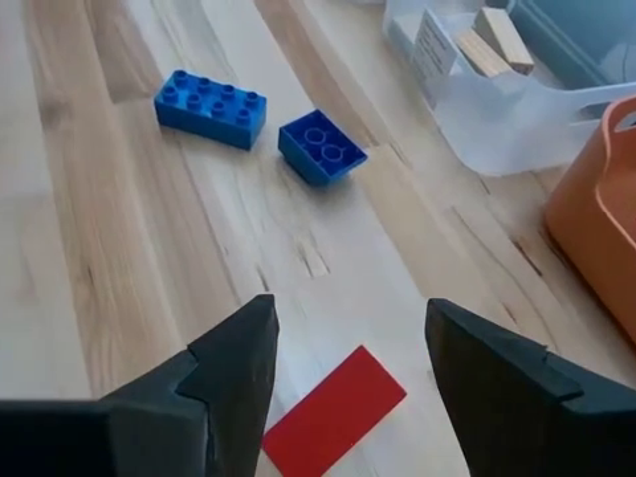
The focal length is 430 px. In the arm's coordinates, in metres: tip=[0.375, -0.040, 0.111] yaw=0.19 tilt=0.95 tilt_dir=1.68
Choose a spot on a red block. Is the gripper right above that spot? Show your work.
Red block: at (338, 412)
Where the gripper would land: (312, 409)
Gap right in the picture: about 0.011 m
Gap up in the picture: about -0.002 m
Picture right, in the arm's axes = (cos(yaw), sin(yaw)) = (cos(0.19), sin(0.19)) = (0.982, 0.189)
Picture up, in the arm's axes = (-sin(yaw), cos(yaw)) = (-0.189, 0.982)
Move = gap right * picture right + gap up * picture up = 0.011 * (0.982, 0.189) + (-0.002) * (-0.189, 0.982) = (0.011, 0.000) m
Goal = tip + move = (0.375, -0.040) + (0.011, 0.000) = (0.386, -0.040) m
Length of the move = sqrt(0.011^2 + 0.000^2) = 0.011 m
Lined up (within 0.02 m)? 0.011 < 0.02, so yes
